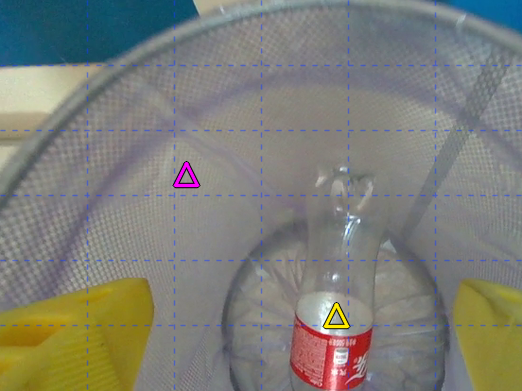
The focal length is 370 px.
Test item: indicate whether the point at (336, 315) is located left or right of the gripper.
right
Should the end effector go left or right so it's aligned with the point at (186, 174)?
left
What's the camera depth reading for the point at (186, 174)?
roughly 22.6 centimeters
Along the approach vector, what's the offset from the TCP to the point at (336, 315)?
roughly 11.9 centimeters
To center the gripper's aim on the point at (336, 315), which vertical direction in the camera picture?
down
